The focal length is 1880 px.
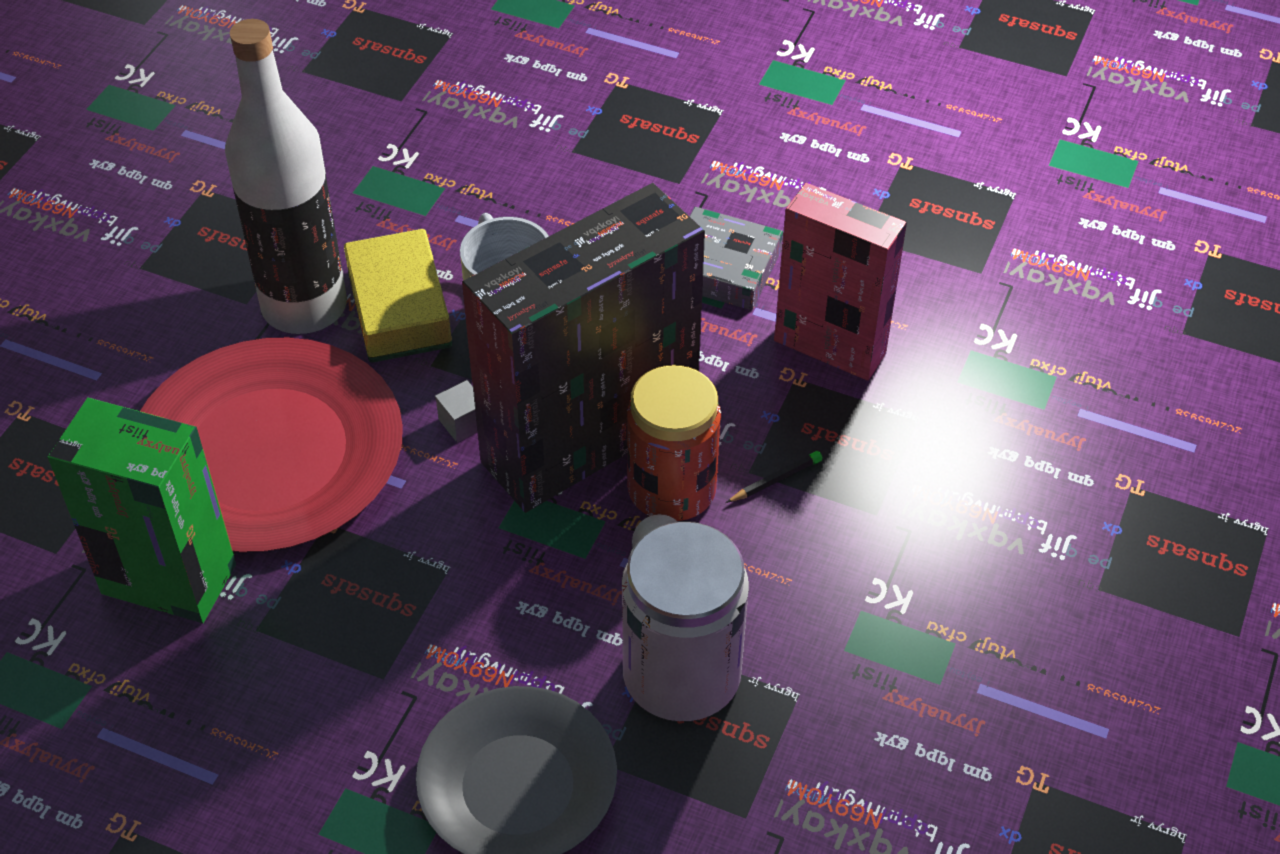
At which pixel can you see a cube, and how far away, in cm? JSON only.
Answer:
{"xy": [457, 411], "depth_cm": 153.9}

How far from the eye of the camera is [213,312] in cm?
164.9

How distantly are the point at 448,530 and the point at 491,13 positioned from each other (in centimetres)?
64.9

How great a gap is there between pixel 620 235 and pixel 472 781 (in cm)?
41.7

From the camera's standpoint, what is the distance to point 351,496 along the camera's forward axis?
1.506 m

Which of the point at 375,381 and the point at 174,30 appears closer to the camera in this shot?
the point at 375,381

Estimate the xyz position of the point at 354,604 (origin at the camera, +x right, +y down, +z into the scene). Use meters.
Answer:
(-0.222, 0.138, 1.456)

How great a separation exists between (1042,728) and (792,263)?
1.403ft

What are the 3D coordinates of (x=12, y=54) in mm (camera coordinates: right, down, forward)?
(-625, -371, 1868)

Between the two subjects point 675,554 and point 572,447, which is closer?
point 675,554

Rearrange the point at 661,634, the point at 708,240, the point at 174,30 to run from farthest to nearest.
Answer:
1. the point at 174,30
2. the point at 708,240
3. the point at 661,634

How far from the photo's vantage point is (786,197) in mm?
1742

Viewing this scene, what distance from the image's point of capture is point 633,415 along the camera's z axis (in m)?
1.435

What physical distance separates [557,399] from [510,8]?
63.4 centimetres

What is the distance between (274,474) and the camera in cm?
153.1

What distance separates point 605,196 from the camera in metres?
1.742

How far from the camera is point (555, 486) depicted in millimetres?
1513

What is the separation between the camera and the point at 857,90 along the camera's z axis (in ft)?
6.027

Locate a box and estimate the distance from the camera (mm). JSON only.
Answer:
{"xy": [144, 508], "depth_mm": 1338}
